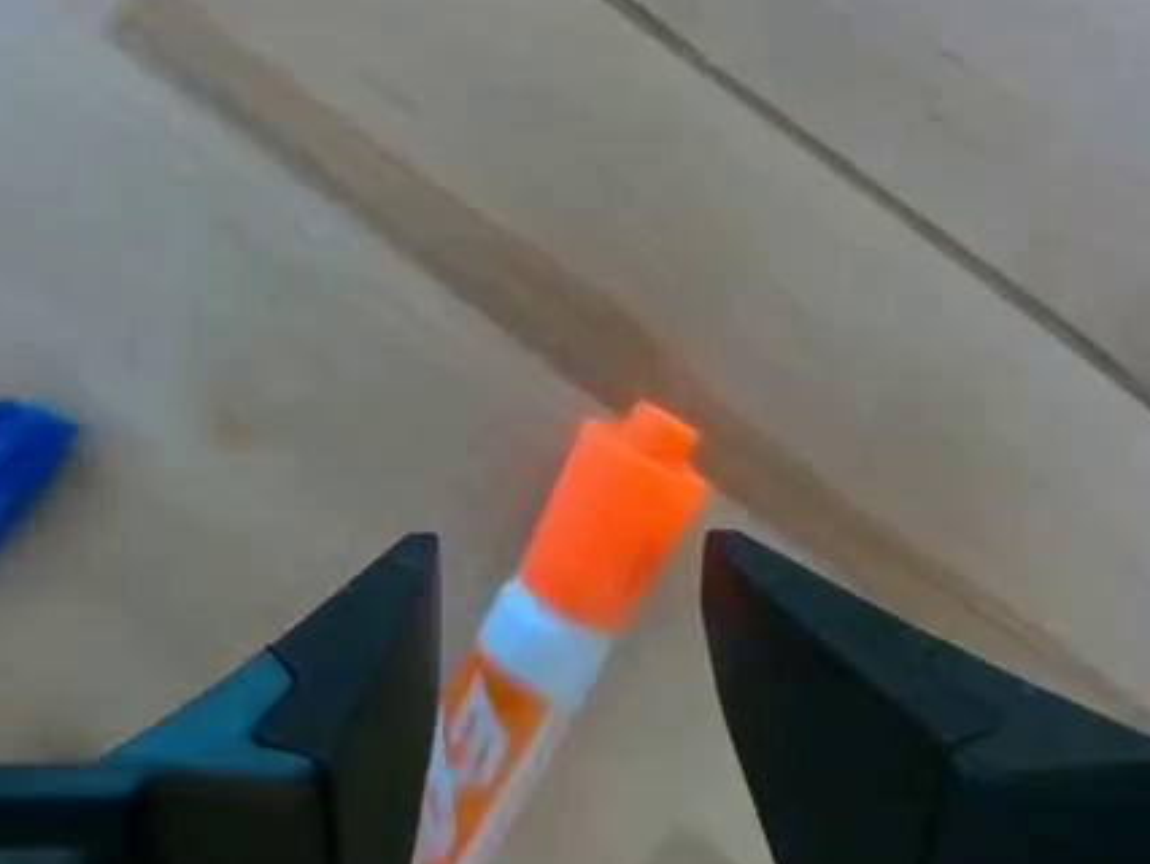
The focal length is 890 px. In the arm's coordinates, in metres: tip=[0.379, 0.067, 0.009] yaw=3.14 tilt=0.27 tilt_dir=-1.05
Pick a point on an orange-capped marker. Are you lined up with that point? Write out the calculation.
Orange-capped marker: at (576, 557)
Where the gripper would land: (591, 569)
Gap right in the picture ≈ -0.002 m
Gap up in the picture ≈ 0.001 m
Picture right, in the arm's axes = (cos(yaw), sin(yaw)) = (cos(3.14), sin(3.14)) = (-1.000, 0.002)
Picture up, in the arm's axes = (-sin(yaw), cos(yaw)) = (-0.002, -1.000)
Move = gap right × picture right + gap up × picture up = -0.002 × (-1.000, 0.002) + 0.001 × (-0.002, -1.000) = (0.002, -0.001) m
New position = tip + move = (0.379, 0.067) + (0.002, -0.001) = (0.381, 0.066) m
Distance to move = √(0.002² + (-0.001)²) = 0.002 m
Lined up (within 0.02 m)? 0.002 < 0.02, so yes
